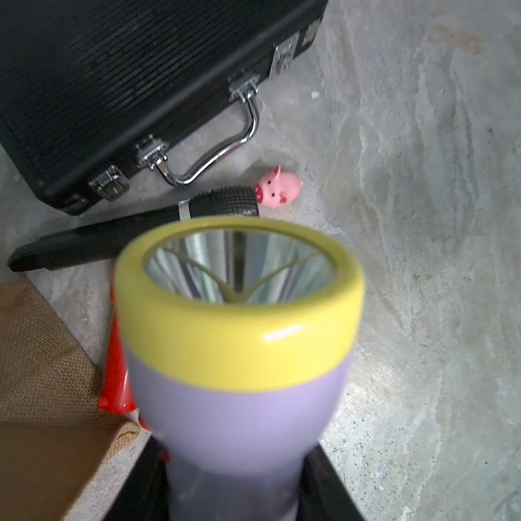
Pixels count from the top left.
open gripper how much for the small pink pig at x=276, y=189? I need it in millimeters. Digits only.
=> 40
